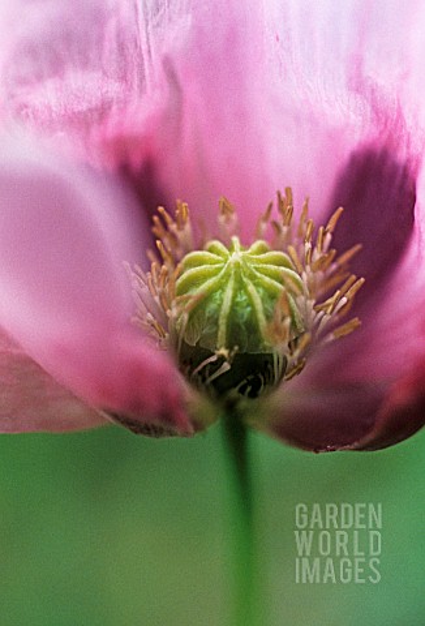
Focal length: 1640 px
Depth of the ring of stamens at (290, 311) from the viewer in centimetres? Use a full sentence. Relative to the camera, the ring of stamens at (290, 311) sits at a depth of 24.5 cm.
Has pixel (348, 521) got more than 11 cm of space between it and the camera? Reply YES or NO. YES
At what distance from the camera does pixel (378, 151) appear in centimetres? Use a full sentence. The distance between the lens and pixel (378, 151) is 25.0 cm.
